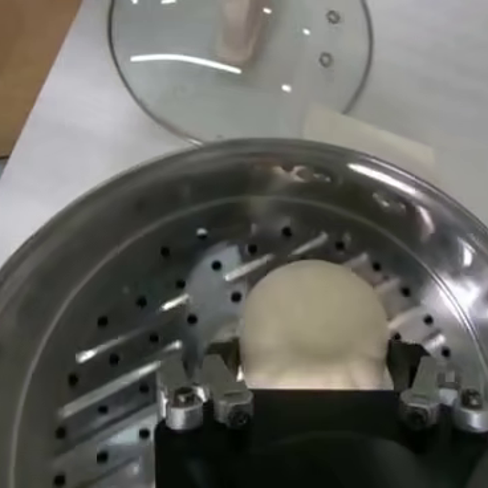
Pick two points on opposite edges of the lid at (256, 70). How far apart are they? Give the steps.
Physical size ~ 26.5 cm
Opposite edges: (120, 70), (366, 70)
Apparent size = 366 - 120 = 246 px
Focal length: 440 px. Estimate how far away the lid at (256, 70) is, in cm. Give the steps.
Depth = focal length * physical size / apparent size = 440 * 26.5 / 246 = 47.4 cm
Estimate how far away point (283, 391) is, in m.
0.160
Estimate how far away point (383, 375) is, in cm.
22.1
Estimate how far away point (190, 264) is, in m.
0.271
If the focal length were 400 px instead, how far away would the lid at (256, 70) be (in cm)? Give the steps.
Depth = focal length * physical size / apparent size = 400 * 26.5 / 246 = 43.1 cm
